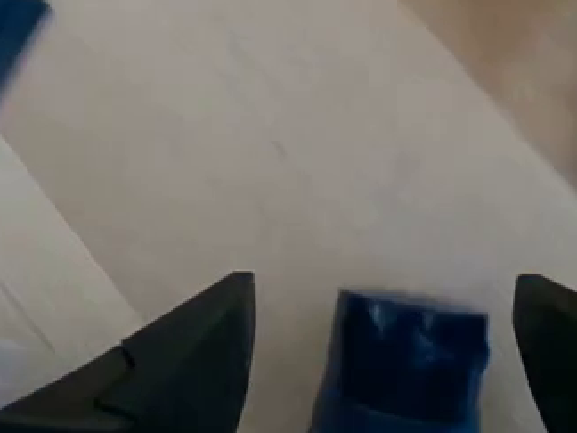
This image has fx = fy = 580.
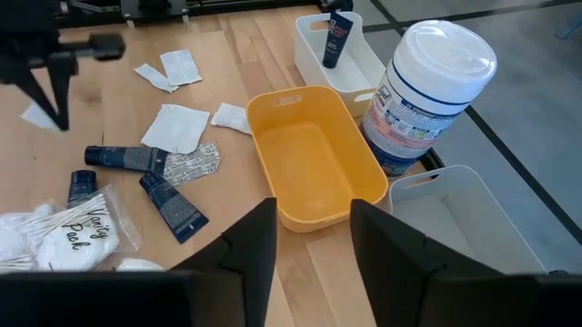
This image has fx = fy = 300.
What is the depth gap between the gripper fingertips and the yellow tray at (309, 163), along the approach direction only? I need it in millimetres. 338mm
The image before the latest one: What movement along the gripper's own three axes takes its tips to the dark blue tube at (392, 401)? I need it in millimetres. Left 1mm / down 9mm / back 18mm
